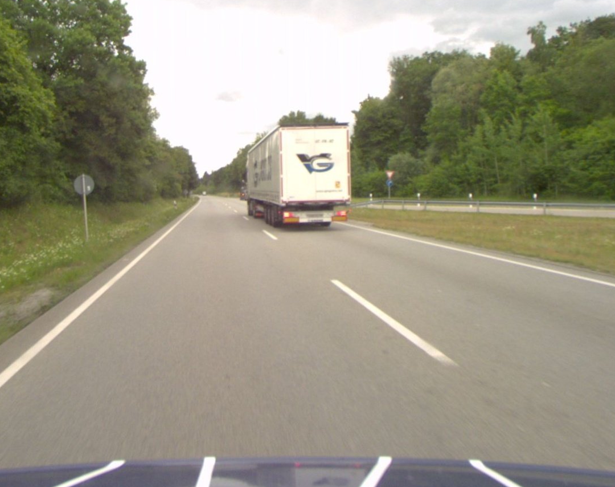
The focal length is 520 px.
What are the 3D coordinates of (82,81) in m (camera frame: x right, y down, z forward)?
(-10.80, -7.67, 22.61)

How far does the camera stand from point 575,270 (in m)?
11.1

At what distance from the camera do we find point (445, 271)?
35.6 ft

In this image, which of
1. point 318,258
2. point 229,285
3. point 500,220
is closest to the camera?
point 229,285

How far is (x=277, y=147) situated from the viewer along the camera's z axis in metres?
19.4

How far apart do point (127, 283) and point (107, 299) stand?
1484mm

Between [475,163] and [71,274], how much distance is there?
187 ft

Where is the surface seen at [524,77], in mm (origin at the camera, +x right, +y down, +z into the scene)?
(28304, -22807, 75550)

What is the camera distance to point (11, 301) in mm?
8040

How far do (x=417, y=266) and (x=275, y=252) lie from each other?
13.2 ft

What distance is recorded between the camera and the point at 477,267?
1140 centimetres

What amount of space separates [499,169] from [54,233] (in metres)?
52.1

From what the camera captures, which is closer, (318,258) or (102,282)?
(102,282)

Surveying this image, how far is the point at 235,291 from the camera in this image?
8.62 m

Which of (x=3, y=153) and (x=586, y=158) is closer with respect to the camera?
(x=3, y=153)

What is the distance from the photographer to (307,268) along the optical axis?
11.1m

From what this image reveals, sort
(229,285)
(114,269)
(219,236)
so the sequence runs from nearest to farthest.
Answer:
1. (229,285)
2. (114,269)
3. (219,236)

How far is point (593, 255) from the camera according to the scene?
1463cm

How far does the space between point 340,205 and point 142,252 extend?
662 cm

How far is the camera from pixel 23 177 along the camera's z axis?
55.9ft

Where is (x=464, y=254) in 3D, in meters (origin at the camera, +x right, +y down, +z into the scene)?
(3.59, 0.20, 13.54)

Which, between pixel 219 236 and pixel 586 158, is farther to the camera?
pixel 586 158

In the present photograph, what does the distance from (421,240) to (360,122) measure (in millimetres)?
4205
